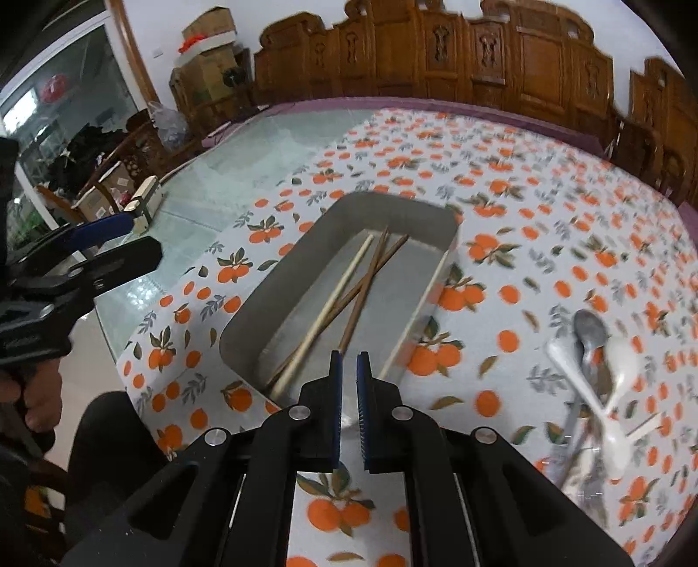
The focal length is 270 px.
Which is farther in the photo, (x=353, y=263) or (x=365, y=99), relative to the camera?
(x=365, y=99)

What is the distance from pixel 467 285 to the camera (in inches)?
9.22

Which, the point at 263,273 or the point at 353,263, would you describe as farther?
the point at 263,273

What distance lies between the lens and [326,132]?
21.30 inches

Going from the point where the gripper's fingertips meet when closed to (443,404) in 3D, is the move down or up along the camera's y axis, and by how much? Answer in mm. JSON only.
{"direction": "down", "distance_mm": 45}

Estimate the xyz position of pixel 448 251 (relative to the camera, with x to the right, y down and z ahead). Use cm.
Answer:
(7.6, -3.2, 19.1)

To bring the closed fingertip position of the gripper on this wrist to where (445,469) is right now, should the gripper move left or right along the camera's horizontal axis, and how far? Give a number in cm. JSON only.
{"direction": "right", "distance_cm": 2.3}

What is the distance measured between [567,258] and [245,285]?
0.37 meters

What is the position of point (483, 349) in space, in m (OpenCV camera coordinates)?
(0.110, 0.044, 0.196)

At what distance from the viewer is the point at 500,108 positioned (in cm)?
81.4

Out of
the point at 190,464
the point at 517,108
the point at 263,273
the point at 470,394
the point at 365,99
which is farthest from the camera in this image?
the point at 365,99

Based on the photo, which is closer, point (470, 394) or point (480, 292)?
point (470, 394)

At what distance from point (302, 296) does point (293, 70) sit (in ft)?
5.62

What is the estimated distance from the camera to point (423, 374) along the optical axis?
196mm

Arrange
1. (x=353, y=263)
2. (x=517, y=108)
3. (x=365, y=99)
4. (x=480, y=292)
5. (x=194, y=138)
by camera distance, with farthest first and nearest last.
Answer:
(x=194, y=138), (x=365, y=99), (x=517, y=108), (x=353, y=263), (x=480, y=292)

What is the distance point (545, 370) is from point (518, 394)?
3.4 centimetres

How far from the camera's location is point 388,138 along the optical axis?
0.46 meters

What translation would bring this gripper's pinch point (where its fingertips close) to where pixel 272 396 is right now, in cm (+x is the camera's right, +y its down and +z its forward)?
(-6.3, 4.8, 7.6)

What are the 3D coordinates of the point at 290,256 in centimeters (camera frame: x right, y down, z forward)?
(-4.9, -3.2, 22.6)

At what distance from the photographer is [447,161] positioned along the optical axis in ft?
1.22

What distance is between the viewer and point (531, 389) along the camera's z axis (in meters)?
0.17

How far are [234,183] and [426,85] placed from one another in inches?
41.93

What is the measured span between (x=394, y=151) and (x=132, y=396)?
53.3 centimetres

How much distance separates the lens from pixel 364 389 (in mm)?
89

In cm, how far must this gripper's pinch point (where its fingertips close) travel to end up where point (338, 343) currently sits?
9.5

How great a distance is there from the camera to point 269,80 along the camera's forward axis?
133.1 centimetres

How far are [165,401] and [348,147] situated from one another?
0.50 metres
